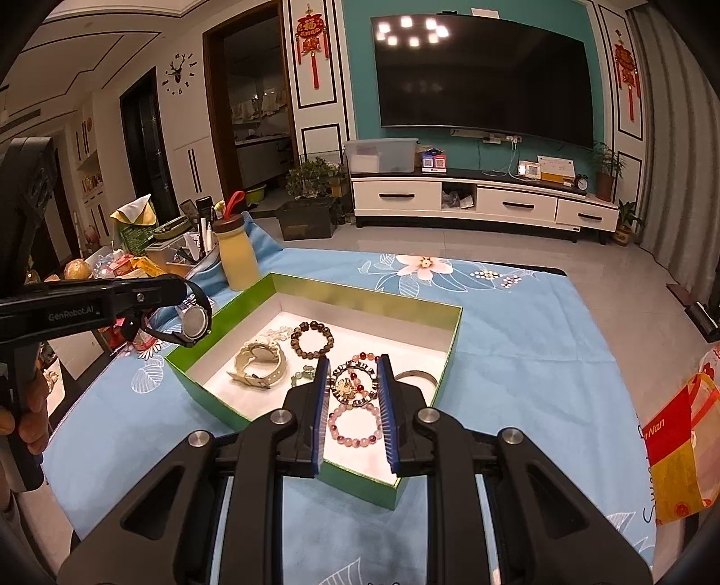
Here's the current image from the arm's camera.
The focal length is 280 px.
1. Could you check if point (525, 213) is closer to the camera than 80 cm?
nope
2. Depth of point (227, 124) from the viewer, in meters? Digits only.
2.193
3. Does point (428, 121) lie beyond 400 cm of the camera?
nope
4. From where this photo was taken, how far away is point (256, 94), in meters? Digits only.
3.195
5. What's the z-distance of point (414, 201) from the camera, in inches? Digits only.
68.6
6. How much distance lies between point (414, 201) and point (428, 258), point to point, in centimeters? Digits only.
135.4
